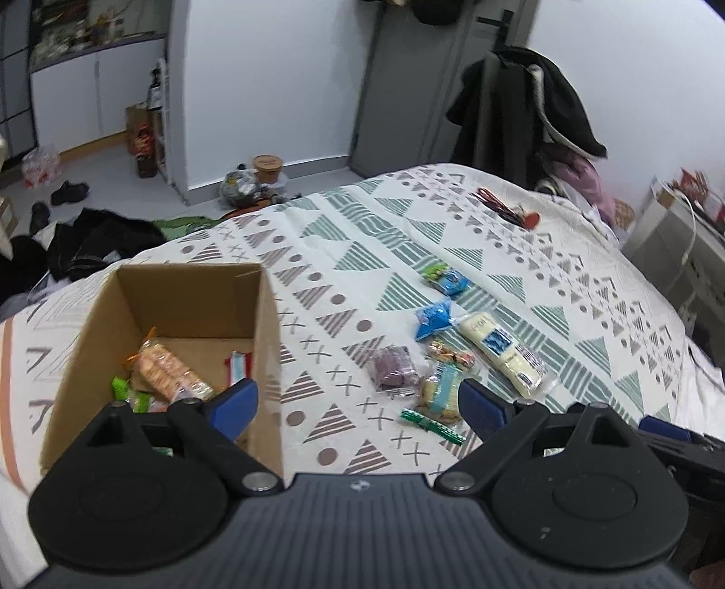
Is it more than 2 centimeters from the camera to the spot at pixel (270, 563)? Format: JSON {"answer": true}
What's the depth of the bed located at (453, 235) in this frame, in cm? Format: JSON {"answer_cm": 56}
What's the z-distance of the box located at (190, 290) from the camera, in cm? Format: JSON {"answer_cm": 29}
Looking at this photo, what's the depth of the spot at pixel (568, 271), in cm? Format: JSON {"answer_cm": 54}
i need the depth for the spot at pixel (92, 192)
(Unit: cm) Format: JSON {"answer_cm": 127}
